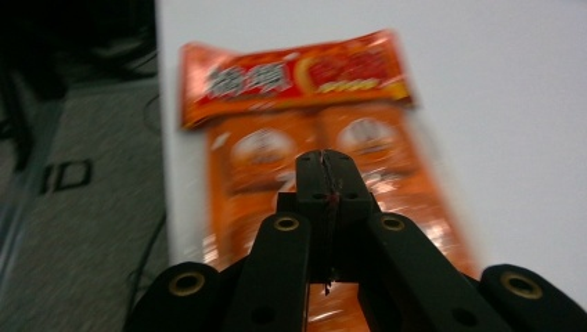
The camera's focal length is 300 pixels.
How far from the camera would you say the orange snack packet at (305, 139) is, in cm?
19.8 centimetres
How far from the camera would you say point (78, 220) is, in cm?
96.3 centimetres
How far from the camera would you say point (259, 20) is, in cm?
33.0 centimetres
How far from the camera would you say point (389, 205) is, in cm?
17.2 centimetres
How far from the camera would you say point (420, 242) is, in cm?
6.2 centimetres
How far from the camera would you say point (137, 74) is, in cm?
132.5 centimetres
